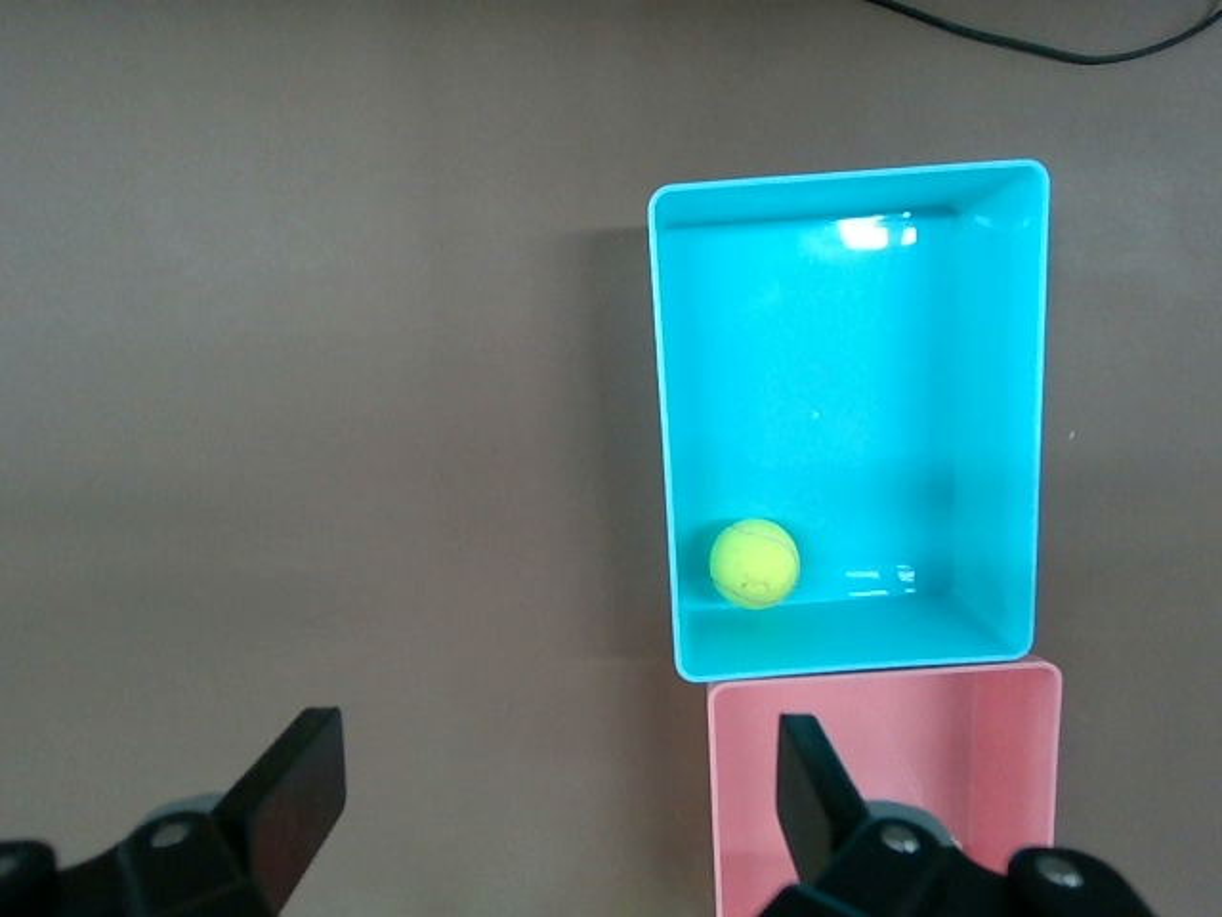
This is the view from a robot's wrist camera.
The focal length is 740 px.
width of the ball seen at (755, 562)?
Edge to edge, the ball seen at (755, 562) spans 6.4 cm.

